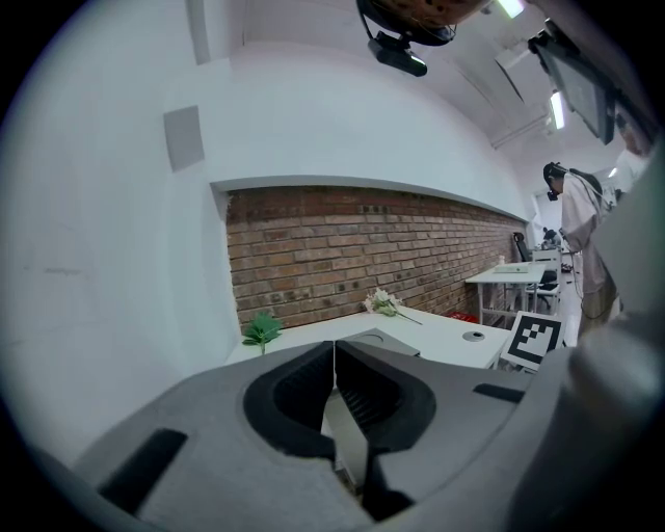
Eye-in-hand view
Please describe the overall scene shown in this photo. The photo is a wide-angle view of an indoor room, with a gripper in the foreground facing a white table that holds greenery and flowers. A wall runs behind the table, and further tables extend into the background. On the right, a person wearing dark headgear and a light-coloured top is standing.
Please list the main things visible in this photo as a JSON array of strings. ["gripper", "white tables", "green leafy sprig", "pale flowers with a green stem", "flat grey object", "black-and-white marker", "wall", "person", "ceiling lights"]
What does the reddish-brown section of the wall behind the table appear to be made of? It appears to be made of brick.
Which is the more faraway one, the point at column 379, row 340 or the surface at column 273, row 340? the surface at column 273, row 340
